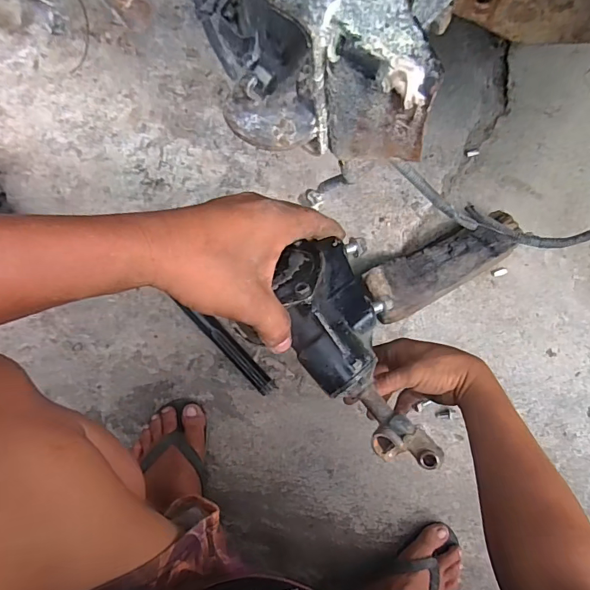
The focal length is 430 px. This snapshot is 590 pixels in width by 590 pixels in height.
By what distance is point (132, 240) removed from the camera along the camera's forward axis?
0.263m

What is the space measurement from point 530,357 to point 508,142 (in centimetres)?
39.5

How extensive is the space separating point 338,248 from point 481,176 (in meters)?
0.531

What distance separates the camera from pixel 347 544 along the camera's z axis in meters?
0.608

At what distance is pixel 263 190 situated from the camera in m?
0.757

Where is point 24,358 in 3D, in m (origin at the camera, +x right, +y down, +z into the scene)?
(-0.408, 0.108, 0.731)

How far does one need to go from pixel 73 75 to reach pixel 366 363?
0.754 m

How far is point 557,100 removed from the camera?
80.0 cm

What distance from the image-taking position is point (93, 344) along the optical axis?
0.719 m

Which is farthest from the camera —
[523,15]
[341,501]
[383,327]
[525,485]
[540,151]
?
[540,151]

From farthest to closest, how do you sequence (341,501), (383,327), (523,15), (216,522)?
(383,327)
(341,501)
(216,522)
(523,15)

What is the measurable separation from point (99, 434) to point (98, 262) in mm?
179

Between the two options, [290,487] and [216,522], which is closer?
[216,522]

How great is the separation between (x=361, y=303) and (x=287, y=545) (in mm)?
464

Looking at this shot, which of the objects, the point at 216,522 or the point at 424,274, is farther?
the point at 424,274

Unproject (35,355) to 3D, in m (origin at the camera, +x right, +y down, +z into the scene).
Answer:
(-0.393, 0.103, 0.731)

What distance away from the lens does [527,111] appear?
789mm

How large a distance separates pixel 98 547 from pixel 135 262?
0.207m

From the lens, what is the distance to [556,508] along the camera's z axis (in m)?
0.305

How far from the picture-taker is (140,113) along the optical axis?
795 millimetres

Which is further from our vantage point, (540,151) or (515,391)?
(540,151)

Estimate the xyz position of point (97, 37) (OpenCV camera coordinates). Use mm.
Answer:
(-310, -408, 830)

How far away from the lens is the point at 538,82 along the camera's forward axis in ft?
2.660
